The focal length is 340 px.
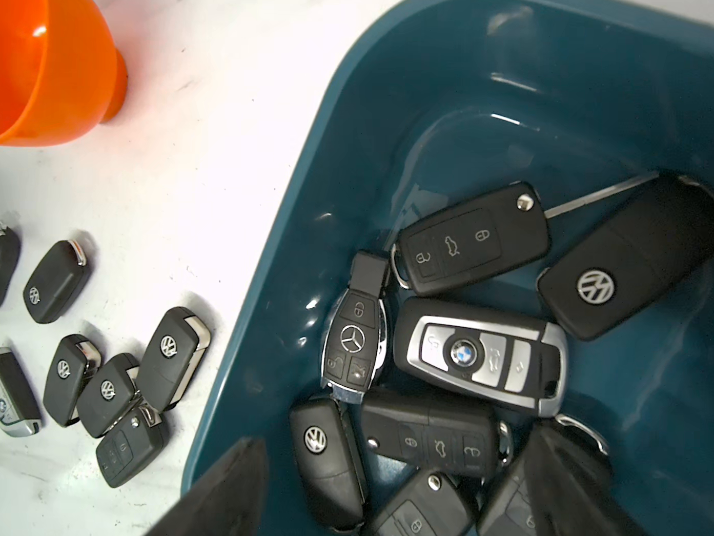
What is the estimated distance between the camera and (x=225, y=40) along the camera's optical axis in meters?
0.221

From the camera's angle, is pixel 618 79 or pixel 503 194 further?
pixel 503 194

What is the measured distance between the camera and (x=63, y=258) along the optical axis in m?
0.277

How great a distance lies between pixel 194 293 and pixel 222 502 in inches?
7.27

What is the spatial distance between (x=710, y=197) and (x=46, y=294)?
0.399 metres

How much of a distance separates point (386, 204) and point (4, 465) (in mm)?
428

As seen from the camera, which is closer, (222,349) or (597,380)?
(597,380)

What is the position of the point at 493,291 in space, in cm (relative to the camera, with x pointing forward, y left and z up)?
(15.7, -6.5, -1.0)

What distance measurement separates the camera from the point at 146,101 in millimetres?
252

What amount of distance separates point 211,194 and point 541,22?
0.201 metres

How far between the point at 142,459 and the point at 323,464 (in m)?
0.142

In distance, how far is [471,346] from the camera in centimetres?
14.7

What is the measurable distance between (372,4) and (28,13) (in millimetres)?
234

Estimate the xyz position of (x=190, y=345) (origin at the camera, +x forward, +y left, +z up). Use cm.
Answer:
(22.6, 10.1, -4.5)

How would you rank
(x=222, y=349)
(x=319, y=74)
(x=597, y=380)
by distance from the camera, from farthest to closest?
1. (x=222, y=349)
2. (x=319, y=74)
3. (x=597, y=380)

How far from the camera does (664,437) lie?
12.3 cm

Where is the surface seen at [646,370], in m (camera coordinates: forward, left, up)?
(0.133, -0.121, -0.040)

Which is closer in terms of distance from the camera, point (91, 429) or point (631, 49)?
point (631, 49)

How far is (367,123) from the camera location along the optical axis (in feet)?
0.450

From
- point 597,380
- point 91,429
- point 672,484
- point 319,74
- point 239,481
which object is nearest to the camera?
point 239,481

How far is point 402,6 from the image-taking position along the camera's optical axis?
107 millimetres

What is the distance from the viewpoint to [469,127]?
15.9 cm

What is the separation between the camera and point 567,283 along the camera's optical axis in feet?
0.429
